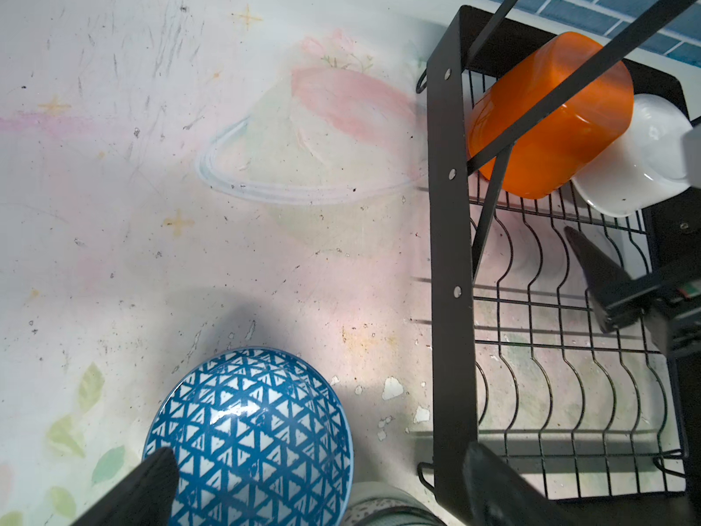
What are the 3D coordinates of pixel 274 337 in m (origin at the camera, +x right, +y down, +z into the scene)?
(-0.065, 0.060, 0.242)

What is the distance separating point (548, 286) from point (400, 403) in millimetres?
201

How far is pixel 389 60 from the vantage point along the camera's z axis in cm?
35.1

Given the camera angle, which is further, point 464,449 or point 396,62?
point 396,62

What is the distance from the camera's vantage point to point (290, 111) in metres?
0.297

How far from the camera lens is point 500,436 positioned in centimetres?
28.0

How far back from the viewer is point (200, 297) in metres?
0.231

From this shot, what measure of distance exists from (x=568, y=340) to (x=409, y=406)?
0.613ft

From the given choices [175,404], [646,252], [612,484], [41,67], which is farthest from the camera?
[646,252]

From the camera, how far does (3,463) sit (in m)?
0.167

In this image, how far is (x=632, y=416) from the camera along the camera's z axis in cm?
33.0

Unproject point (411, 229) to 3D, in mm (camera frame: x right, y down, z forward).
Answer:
(59, -29, 308)

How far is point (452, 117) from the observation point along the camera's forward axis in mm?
276

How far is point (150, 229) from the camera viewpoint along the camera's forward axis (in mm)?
231

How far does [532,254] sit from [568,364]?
0.109m

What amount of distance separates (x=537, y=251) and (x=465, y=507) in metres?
0.249

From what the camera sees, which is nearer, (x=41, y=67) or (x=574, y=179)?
(x=41, y=67)

